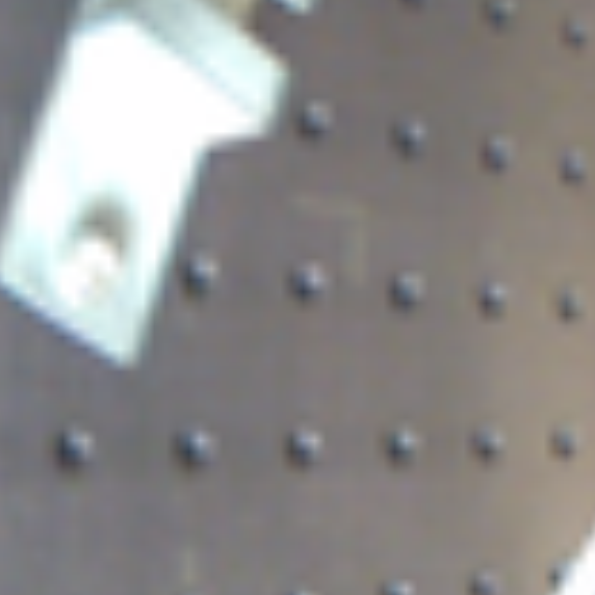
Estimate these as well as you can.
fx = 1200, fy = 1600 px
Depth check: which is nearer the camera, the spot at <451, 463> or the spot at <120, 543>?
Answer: the spot at <120, 543>
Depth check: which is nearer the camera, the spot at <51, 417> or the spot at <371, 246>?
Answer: the spot at <51, 417>
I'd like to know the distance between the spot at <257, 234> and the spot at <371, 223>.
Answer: 2.9 cm
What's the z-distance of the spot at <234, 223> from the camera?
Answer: 24.5 cm
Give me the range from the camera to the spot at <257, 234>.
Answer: 24.7 cm
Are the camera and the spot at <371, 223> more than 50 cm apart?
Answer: no
